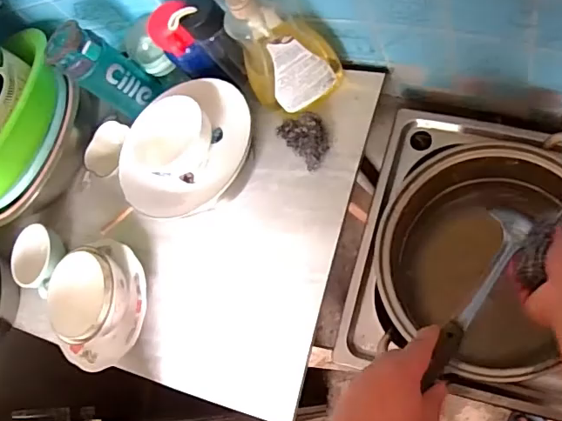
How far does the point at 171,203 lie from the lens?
2.326ft

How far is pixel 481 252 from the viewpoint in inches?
27.53

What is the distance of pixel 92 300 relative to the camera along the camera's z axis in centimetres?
71.9

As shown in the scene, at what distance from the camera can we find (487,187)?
0.73 meters

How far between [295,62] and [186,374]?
0.44 meters

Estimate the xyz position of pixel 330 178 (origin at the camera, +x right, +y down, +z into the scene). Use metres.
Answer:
(0.065, -0.043, 0.720)

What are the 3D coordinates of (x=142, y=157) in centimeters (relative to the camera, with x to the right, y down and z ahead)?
(-18.5, -7.6, 70.0)

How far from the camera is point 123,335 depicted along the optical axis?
30.33 inches

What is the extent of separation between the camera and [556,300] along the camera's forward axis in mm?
440

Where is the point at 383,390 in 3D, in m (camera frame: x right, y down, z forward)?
(0.077, 0.137, 0.387)

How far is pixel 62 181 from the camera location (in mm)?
872

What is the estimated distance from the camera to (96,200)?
90.8 cm

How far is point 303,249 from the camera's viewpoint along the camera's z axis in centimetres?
70.2
